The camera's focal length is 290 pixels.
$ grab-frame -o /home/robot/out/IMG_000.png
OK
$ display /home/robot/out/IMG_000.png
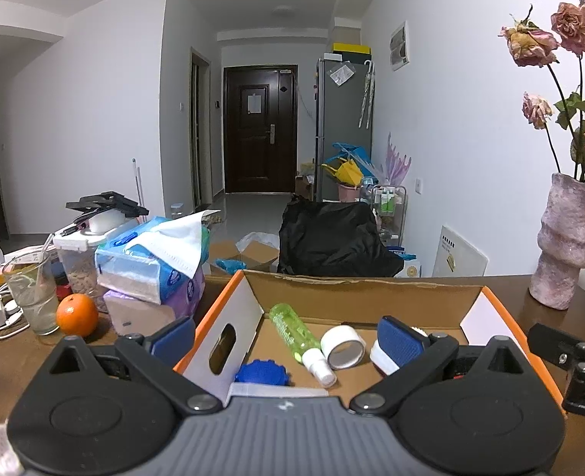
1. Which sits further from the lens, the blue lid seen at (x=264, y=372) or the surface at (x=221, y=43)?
the surface at (x=221, y=43)
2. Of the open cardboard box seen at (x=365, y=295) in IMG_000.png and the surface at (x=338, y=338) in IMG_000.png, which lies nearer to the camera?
the surface at (x=338, y=338) in IMG_000.png
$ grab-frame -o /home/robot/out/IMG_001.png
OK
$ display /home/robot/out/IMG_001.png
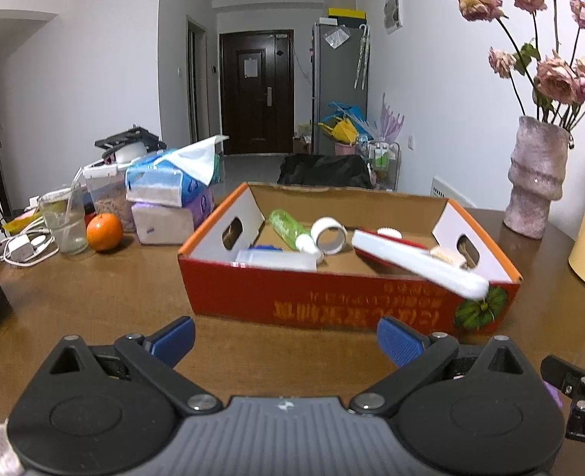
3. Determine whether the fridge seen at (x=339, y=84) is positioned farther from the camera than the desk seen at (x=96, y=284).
yep
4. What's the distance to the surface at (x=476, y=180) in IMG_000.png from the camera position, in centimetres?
104.4cm
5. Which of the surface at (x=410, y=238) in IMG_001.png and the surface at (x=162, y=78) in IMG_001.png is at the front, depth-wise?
the surface at (x=410, y=238) in IMG_001.png
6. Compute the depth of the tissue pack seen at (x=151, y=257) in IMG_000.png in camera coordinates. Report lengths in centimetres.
28.0cm
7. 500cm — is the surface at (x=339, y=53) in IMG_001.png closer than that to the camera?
yep
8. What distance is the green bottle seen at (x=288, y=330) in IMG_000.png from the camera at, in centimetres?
31.3cm
